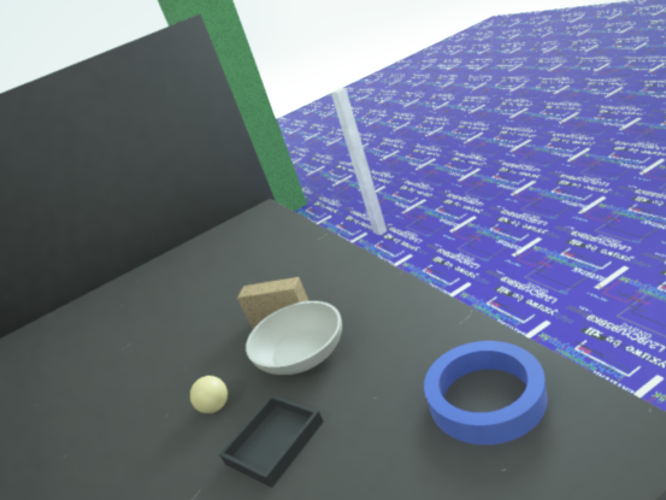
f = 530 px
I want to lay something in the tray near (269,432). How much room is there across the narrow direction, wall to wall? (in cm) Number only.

6

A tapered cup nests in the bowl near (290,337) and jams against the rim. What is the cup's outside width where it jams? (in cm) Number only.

11

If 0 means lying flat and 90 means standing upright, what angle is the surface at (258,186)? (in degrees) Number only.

90

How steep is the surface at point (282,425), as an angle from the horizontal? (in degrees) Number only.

0

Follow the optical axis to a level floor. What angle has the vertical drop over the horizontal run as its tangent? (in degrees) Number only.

27

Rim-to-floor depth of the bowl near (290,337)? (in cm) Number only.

3

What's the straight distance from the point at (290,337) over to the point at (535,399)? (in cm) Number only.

30

